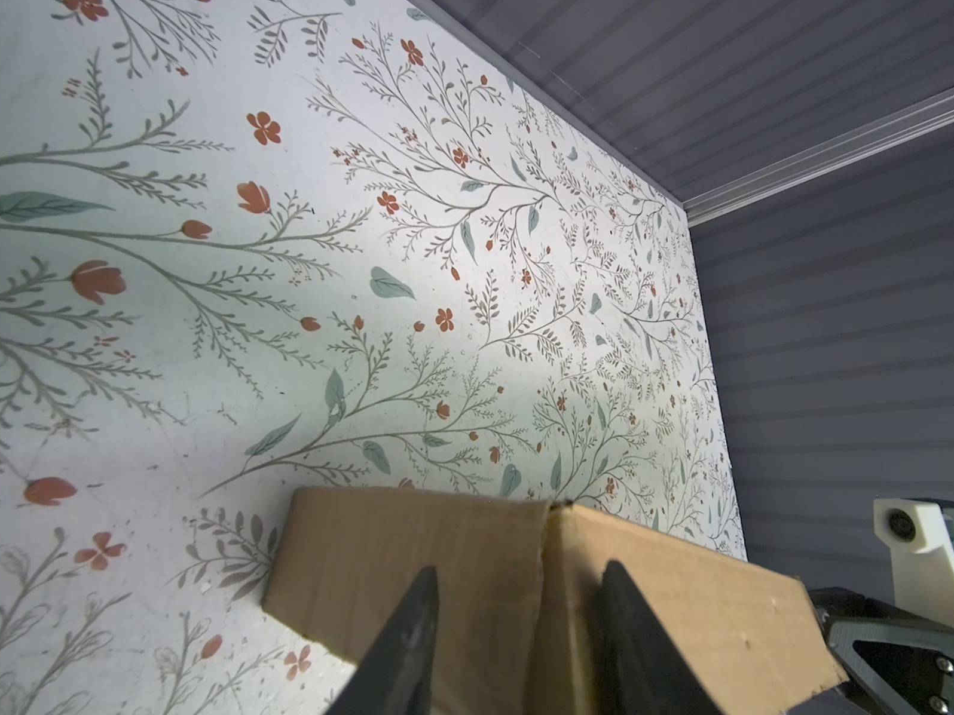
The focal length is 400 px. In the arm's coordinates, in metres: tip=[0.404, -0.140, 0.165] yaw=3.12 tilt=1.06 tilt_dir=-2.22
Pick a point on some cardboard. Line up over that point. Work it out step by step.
Cardboard: pixel (519, 557)
Where the gripper would land: (514, 590)
Gap right in the picture ≈ -0.002 m
Gap up in the picture ≈ 0.007 m
Picture right, in the arm's axes = (cos(yaw), sin(yaw)) = (cos(3.12), sin(3.12)) = (-1.000, 0.022)
Picture up, in the arm's axes = (-sin(yaw), cos(yaw)) = (-0.022, -1.000)
Move = gap right × picture right + gap up × picture up = -0.002 × (-1.000, 0.022) + 0.007 × (-0.022, -1.000) = (0.002, -0.007) m
New position = tip + move = (0.404, -0.140) + (0.002, -0.007) = (0.406, -0.147) m
Distance to move = √(0.002² + (-0.007)²) = 0.007 m
Lined up before the move (within 0.02 m)? 0.007 < 0.02, so yes
